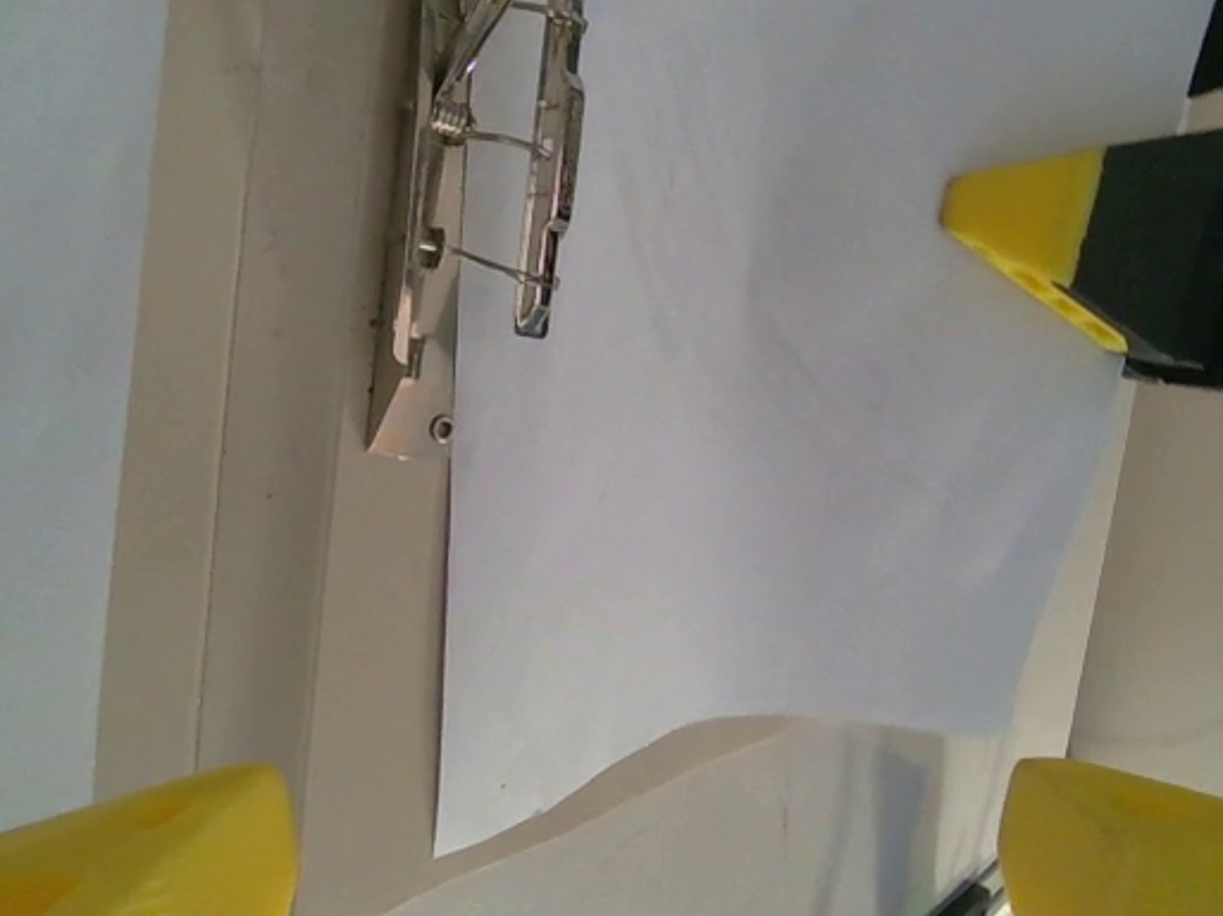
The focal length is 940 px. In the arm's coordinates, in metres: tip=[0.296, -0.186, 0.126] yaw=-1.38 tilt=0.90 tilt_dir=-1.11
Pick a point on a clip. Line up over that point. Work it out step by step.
Clip: pixel (549, 146)
Spot straight below the gripper: (160, 574)
Gap right in the picture ≈ 0.070 m
Gap up in the picture ≈ 0.072 m
Picture right, in the arm's axes = (cos(yaw), sin(yaw)) = (cos(-1.38), sin(-1.38)) = (0.190, -0.982)
Picture up, in the arm's axes = (-sin(yaw), cos(yaw)) = (0.982, 0.190)
Move = gap right × picture right + gap up × picture up = 0.070 × (0.190, -0.982) + 0.072 × (0.982, 0.190) = (0.084, -0.055) m
Target = tip + move = (0.296, -0.186) + (0.084, -0.055) = (0.380, -0.241) m
Distance to move = √(0.084² + (-0.055)²) = 0.100 m
Lined up before moving (within 0.02 m)? 0.100 ≥ 0.02, so no
